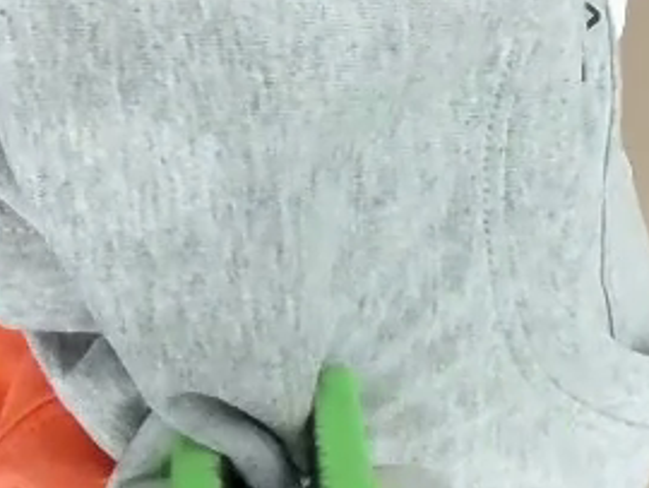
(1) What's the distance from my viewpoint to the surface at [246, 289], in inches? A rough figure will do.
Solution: 5 inches
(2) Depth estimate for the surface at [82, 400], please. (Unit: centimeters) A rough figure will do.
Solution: 14 centimeters
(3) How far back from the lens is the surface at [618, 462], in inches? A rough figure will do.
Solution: 8 inches
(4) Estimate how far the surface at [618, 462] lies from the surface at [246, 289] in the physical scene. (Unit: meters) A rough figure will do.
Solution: 0.12 meters
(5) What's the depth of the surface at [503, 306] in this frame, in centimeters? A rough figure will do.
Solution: 17 centimeters
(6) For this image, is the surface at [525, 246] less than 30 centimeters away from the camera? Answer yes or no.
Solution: yes
